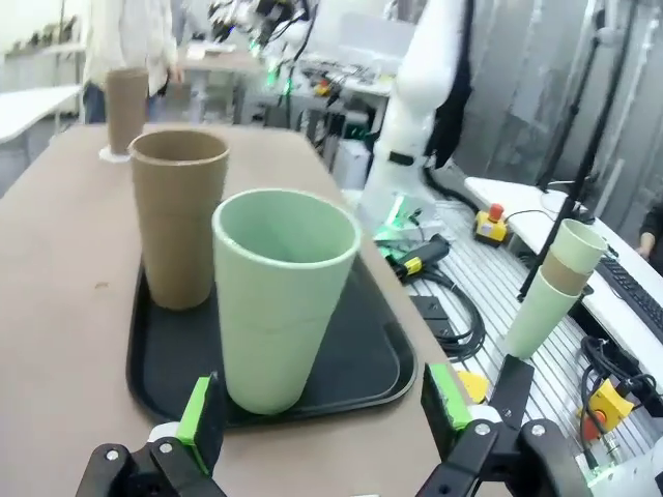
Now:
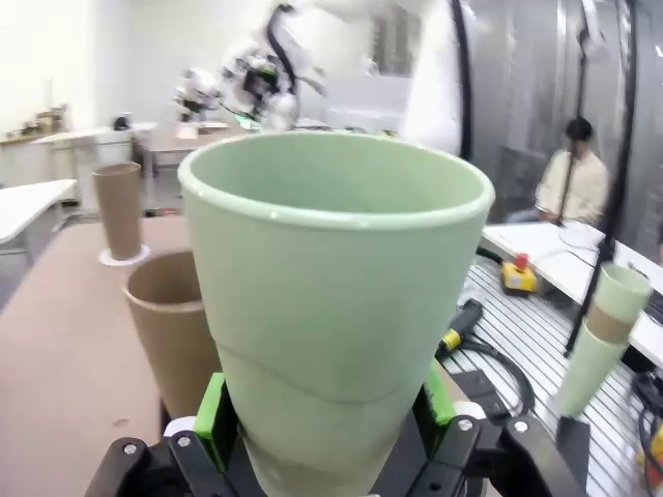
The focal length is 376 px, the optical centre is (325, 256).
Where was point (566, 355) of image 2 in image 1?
[519, 299]
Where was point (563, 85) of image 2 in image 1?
[578, 64]
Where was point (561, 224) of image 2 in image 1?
[545, 190]
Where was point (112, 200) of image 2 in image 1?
[120, 99]
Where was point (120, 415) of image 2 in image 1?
[101, 280]
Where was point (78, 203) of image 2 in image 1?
[76, 117]
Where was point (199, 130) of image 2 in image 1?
[207, 52]
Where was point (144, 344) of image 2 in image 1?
[139, 199]
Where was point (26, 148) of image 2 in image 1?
[31, 58]
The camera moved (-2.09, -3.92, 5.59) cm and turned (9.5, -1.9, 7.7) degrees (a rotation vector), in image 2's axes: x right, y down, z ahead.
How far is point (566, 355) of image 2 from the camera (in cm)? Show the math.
Match in image 1: (519, 299)
Lens distortion: too large to triangulate
Depth ≈ 52.5 cm
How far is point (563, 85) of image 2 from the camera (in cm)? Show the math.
Match in image 1: (578, 64)
Lens distortion: too large to triangulate
Depth ≈ 212.2 cm
